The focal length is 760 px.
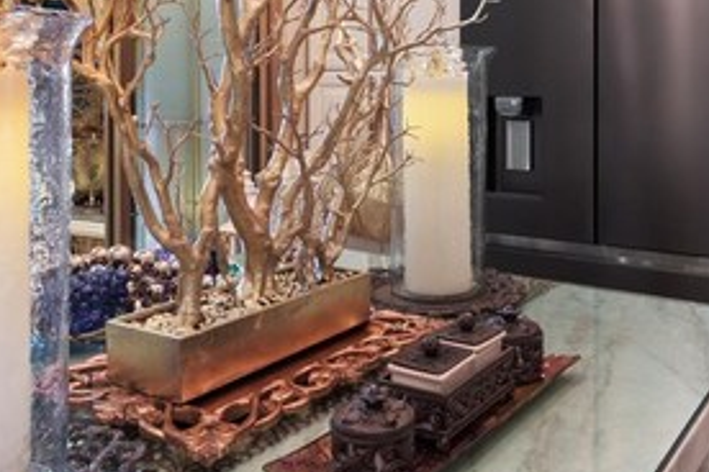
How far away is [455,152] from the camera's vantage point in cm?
115

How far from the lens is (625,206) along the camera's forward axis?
81.8 inches

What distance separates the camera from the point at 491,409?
84 centimetres

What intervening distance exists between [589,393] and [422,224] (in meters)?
0.39

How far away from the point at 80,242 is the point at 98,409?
997 mm

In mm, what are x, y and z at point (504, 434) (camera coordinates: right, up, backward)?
(159, -201, -818)

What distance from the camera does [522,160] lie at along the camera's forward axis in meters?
2.26

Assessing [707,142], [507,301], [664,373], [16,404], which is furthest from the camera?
[707,142]

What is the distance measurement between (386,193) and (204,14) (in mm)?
1502

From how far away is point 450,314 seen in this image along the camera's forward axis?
1.17 m

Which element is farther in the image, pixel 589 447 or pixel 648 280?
pixel 648 280

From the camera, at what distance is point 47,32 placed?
655 millimetres

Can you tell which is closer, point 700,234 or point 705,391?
point 705,391

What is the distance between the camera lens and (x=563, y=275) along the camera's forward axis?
7.30 ft

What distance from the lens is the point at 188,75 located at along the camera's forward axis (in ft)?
8.68

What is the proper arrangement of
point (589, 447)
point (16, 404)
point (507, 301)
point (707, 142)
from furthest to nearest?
point (707, 142)
point (507, 301)
point (589, 447)
point (16, 404)

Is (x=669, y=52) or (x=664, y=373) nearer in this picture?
(x=664, y=373)

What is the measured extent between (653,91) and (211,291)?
1.47 metres

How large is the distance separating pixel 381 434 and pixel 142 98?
6.70ft

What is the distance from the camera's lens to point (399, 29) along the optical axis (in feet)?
3.50

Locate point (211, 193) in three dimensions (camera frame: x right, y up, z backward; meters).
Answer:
(-0.17, 0.06, -0.93)

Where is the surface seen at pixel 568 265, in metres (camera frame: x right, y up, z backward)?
(0.63, -0.08, -2.21)

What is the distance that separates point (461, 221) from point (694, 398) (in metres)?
0.44
